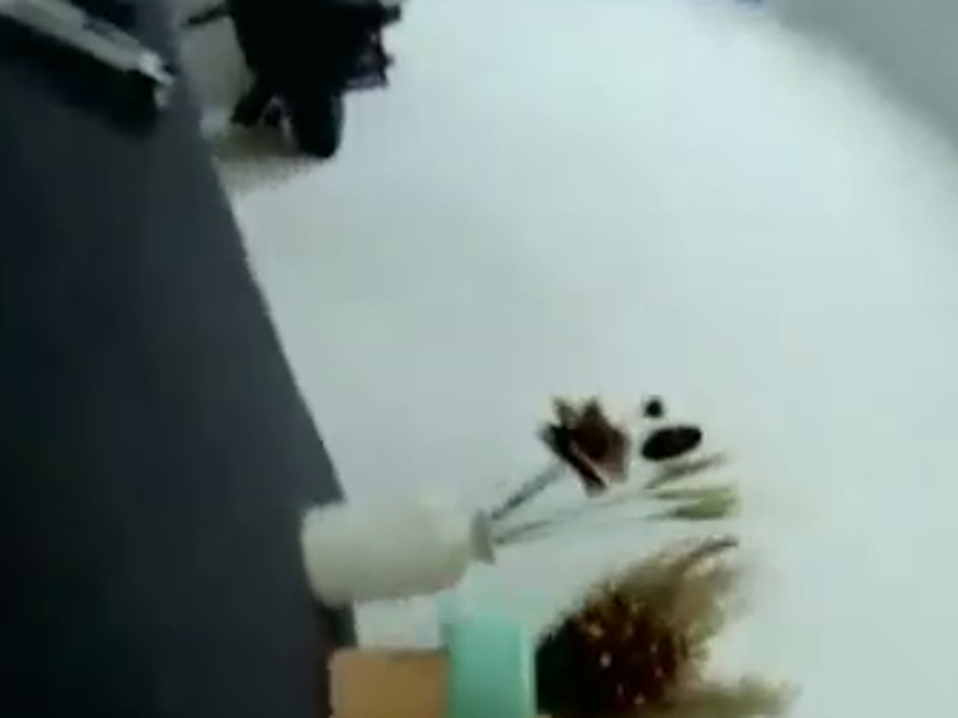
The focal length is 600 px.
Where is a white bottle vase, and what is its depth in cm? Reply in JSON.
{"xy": [407, 547], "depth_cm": 43.0}
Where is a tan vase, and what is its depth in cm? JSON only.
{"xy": [387, 696], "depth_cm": 39.2}
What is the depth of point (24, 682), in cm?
10.0
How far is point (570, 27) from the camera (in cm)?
132.9
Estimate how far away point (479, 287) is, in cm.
79.5
